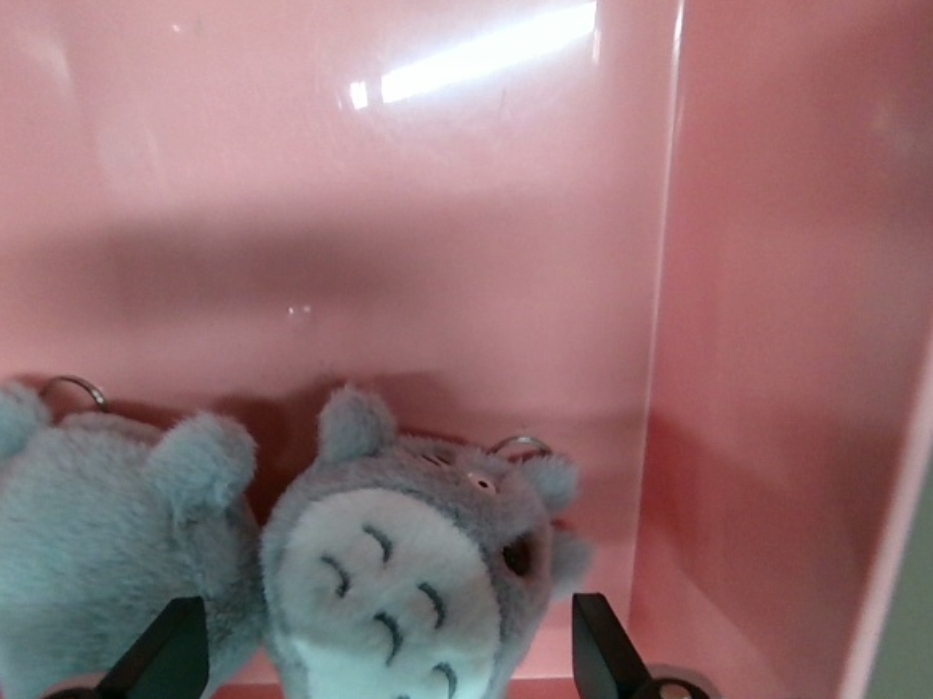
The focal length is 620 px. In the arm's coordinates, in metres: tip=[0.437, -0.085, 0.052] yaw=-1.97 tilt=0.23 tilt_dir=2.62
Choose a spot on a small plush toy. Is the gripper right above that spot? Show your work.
Small plush toy: at (417, 558)
Spot straight below the gripper: (389, 606)
Offset right in the image ≈ 0.008 m
Offset up in the image ≈ 0.019 m
Image right, in the arm's axes = (cos(yaw), sin(yaw)) = (cos(-1.97), sin(-1.97)) = (-0.389, -0.921)
Image up, in the arm's axes = (-sin(yaw), cos(yaw)) = (0.921, -0.389)
Move = offset right · image right + offset up · image up = 0.008 · (-0.389, -0.921) + 0.019 · (0.921, -0.389) = (0.014, -0.015) m
Goal = tip + move = (0.437, -0.085) + (0.014, -0.015) = (0.451, -0.100) m
Length of the move = √(0.014² + (-0.015)²) = 0.021 m
Lined up (within 0.02 m)? 0.021 ≥ 0.02, so no
